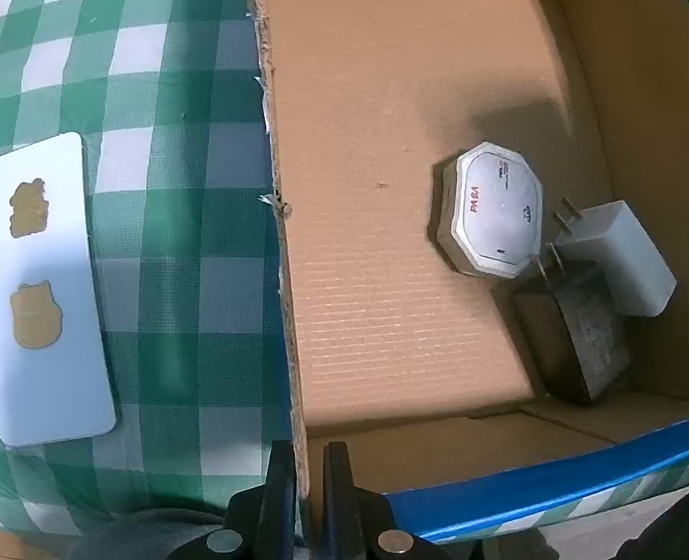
Operator: Which of the spot at (524, 9) and the spot at (168, 76) is the camera farther from?
Robot: the spot at (524, 9)
Operator: The spot at (266, 555) and the spot at (541, 31): which of them is farther from the lens?
Robot: the spot at (541, 31)
Operator: Check which of the spot at (102, 493) and the spot at (466, 459) is farther from the camera.
Robot: the spot at (102, 493)
Operator: For this image, determine the depth of the spot at (627, 234).
Robot: approx. 19.7 cm
